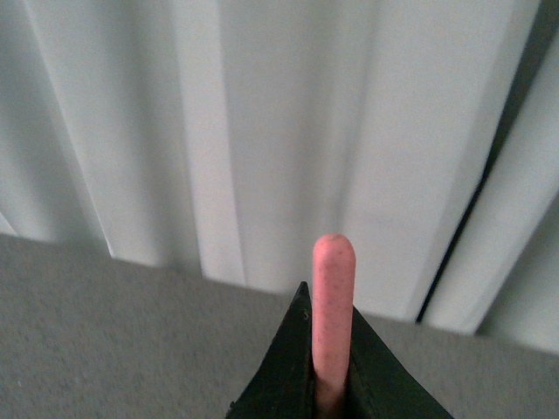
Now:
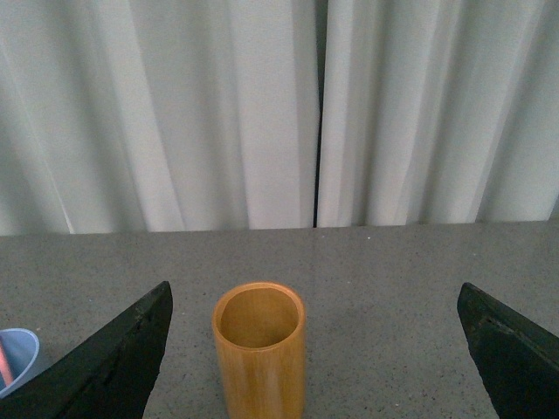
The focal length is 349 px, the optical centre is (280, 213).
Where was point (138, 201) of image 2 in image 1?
[193, 234]
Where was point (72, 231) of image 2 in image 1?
[112, 254]
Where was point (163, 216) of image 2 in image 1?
[221, 262]
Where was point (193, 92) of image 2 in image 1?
[289, 115]
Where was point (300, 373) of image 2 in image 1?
out of view
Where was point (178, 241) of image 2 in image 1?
[233, 304]
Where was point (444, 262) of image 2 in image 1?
out of view
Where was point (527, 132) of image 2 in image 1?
out of view
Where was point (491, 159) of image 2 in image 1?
out of view
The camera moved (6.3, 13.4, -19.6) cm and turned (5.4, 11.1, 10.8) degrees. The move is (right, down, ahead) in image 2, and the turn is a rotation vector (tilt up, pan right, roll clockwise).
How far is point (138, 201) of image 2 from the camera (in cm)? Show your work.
Match in image 1: (193, 234)
Lens distortion: small
Corrected for the turn = (193, 234) rotated by (-5.4, -11.1, -10.8) degrees = (125, 294)
Shift in y = 294 − 201 = 93 px
Pixels from centre = 294 − 213 = 81 px
Depth = (focal length × move down − pixels from centre × move ahead) / shift = (349 × 13.4 − 81 × (-19.6)) / 93 = (4676.6 − (-1587.6)) / 93 = 6264.2 / 93 = 67.4 cm
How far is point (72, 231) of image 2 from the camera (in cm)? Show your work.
Match in image 1: (112, 254)
Lens distortion: small
Corrected for the turn = (112, 254) rotated by (-5.4, -11.1, -10.8) degrees = (31, 338)
Shift in y = 338 − 231 = 107 px
Pixels from centre = 338 − 213 = 125 px
Depth = (focal length × move down − pixels from centre × move ahead) / shift = (349 × 13.4 − 125 × (-19.6)) / 107 = (4676.6 − (-2450)) / 107 = 7126.6 / 107 = 66.6 cm
